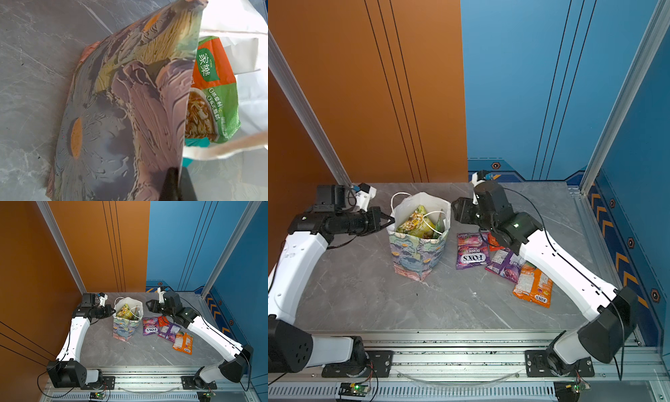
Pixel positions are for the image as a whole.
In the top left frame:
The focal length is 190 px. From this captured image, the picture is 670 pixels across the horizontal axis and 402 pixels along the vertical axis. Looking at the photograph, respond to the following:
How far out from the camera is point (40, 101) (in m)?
0.32

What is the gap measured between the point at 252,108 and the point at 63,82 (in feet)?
0.93

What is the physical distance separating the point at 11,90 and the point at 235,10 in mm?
307

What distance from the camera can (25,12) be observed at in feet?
1.03

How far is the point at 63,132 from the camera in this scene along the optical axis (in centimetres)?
27.8

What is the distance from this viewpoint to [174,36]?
9.4cm

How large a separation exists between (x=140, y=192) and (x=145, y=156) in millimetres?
18

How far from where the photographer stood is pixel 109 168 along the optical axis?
13.4 cm

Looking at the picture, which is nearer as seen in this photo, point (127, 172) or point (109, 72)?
point (127, 172)

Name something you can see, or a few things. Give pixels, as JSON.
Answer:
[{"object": "green packet", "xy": [218, 93]}]

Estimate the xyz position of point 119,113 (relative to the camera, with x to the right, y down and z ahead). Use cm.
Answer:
(-0.8, 0.7, 12.9)

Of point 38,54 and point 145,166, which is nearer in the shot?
point 145,166

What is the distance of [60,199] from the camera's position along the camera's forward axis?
23.7cm

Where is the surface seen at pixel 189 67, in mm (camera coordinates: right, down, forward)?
(26, -14, 83)

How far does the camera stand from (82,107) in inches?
7.48

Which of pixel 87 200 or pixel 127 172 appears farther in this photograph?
pixel 87 200

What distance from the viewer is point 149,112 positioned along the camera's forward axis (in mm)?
103

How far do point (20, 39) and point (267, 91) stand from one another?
34.9 cm
